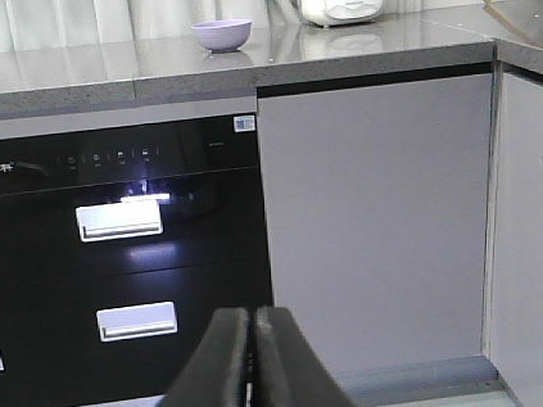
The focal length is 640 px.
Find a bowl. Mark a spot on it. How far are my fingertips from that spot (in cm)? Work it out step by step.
Where the fingertips would meet: pixel (254, 356), depth ≈ 12.0 cm
Bowl: pixel (224, 35), depth ≈ 141.8 cm
Forward = object depth − fingertip depth = 141.8 − 12.0 = 129.8 cm
Right of the fingertips ≈ -6.6 cm
Down from the fingertips ≈ -38.3 cm
Straight-line distance = √(forward² + right² + down²) = √(129.8² + (-6.6)² + (-38.3)²) = 135.5 cm
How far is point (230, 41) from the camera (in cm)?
143.1
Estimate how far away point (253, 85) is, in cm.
122.5
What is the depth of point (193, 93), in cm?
121.5
